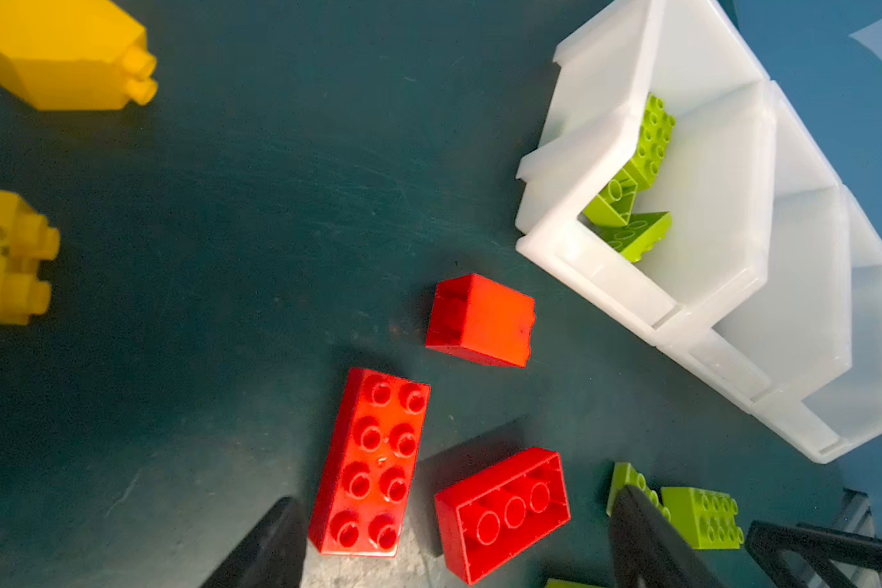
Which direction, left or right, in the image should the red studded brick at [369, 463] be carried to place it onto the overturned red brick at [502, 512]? right
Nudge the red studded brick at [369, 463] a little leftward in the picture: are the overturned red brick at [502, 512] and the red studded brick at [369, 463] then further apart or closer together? further apart
